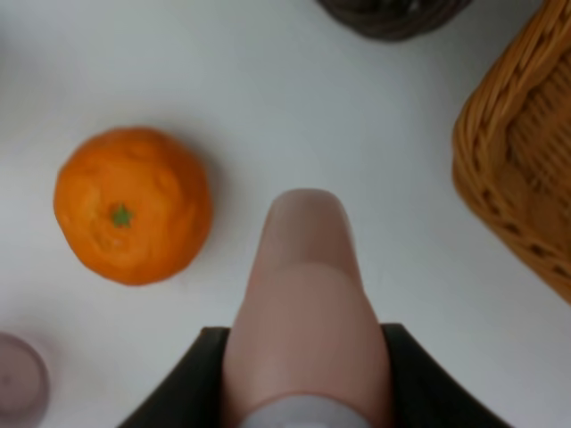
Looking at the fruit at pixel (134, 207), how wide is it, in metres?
The fruit at pixel (134, 207): about 0.069 m.
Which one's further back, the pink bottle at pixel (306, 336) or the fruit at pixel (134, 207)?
The fruit is deeper.
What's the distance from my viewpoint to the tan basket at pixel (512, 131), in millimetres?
Roughly 269 mm.
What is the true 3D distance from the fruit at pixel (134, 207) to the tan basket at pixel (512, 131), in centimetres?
Around 18.6 cm, point to point.
